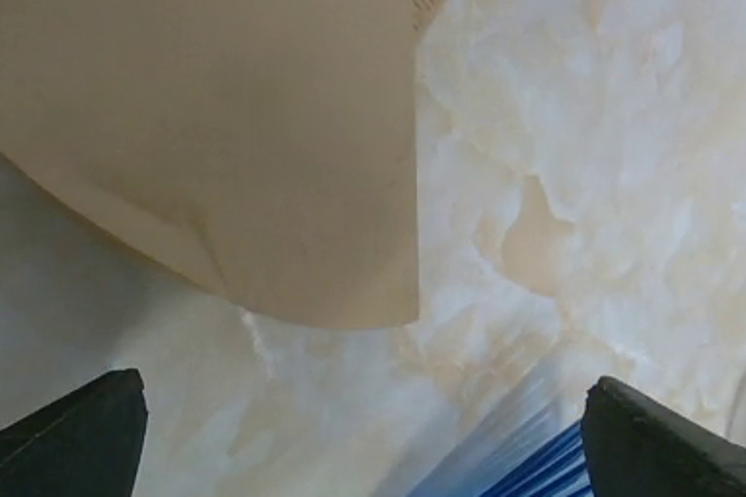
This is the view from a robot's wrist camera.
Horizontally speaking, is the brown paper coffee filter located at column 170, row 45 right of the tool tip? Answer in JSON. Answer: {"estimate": false}
